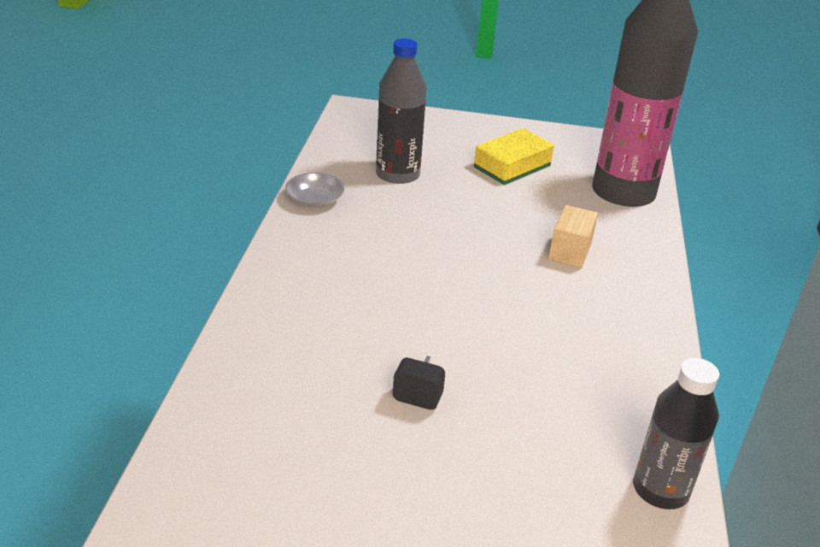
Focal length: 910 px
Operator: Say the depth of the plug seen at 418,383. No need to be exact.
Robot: 87 centimetres
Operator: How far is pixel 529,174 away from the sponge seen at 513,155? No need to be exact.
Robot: 4 centimetres
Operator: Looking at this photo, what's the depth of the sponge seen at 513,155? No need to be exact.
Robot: 124 centimetres
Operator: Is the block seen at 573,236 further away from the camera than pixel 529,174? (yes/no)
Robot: no
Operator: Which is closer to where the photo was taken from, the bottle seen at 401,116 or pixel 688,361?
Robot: pixel 688,361
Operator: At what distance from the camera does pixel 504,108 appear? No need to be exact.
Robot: 327 centimetres
